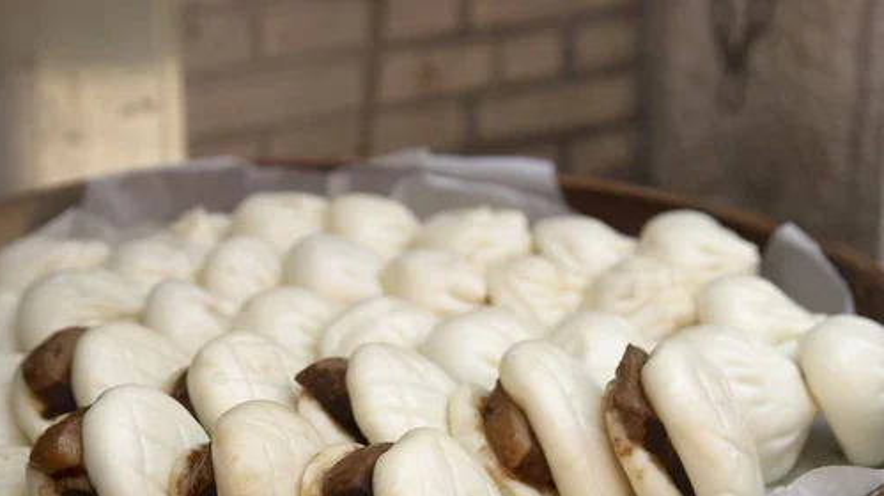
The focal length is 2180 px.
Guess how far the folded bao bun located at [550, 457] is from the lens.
About 878mm.
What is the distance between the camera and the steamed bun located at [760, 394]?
The camera is 948mm from the steamed bun located at [760, 394].
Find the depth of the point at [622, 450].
It's 874mm away.
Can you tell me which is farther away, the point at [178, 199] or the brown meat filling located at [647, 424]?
Probably the point at [178, 199].
